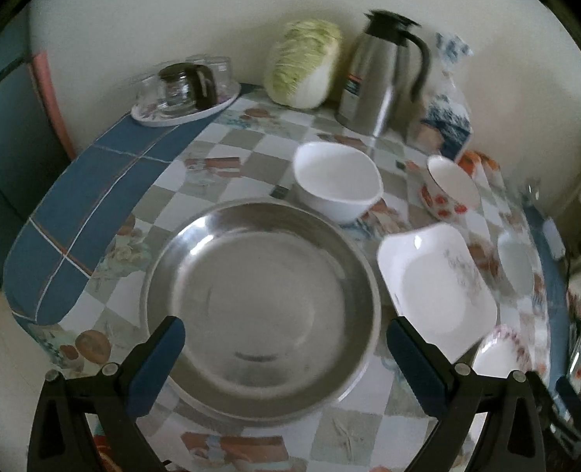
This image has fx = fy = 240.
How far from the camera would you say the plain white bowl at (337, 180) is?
I'd estimate 13.7 in.
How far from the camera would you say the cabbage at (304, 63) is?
I'd estimate 14.3 in.
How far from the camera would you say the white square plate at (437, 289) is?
I'd estimate 10.5 in.
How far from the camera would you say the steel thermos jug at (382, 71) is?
I'd estimate 13.7 in.
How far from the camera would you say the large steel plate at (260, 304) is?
I'd estimate 9.5 in.
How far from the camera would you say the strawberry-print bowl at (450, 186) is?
I'd estimate 13.9 in.
